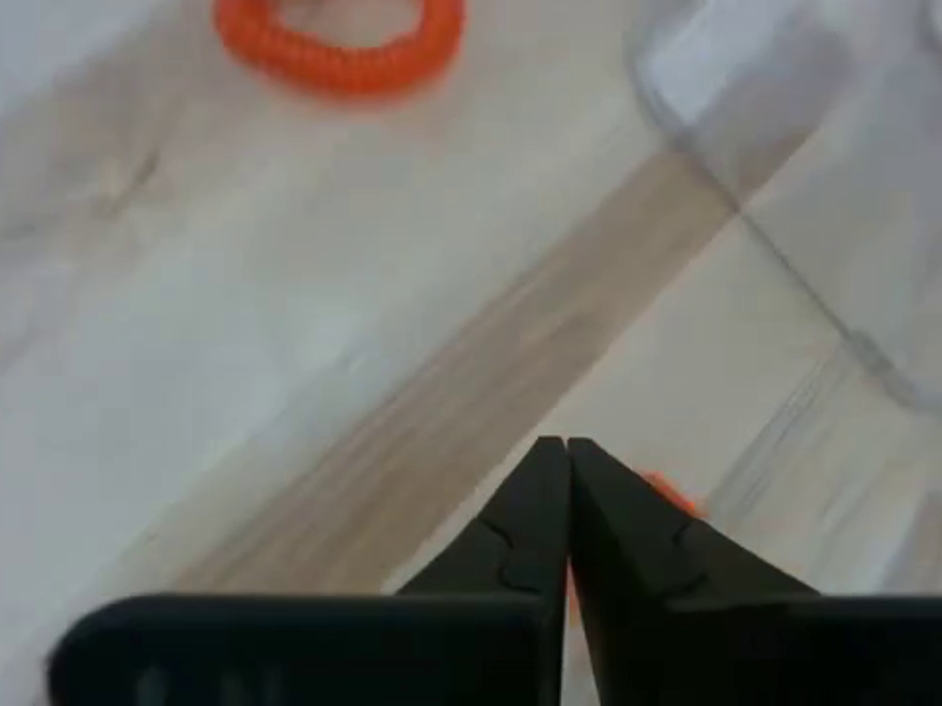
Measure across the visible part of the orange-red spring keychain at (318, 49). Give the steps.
Real size ≈ 5.4 cm
Opposite edges: (228, 49), (456, 49)
Size in the image = 456 − 228 = 228 px
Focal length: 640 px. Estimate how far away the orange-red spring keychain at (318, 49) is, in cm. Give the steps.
Distance = focal length × real size / size in the image = 640 × 5.4 / 228 = 15.2 cm
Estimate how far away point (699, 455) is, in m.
0.16
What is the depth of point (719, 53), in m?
0.18
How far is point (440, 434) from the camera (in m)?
0.15
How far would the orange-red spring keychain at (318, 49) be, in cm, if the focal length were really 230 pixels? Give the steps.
Distance = focal length × real size / size in the image = 230 × 5.4 / 228 = 5.4 cm
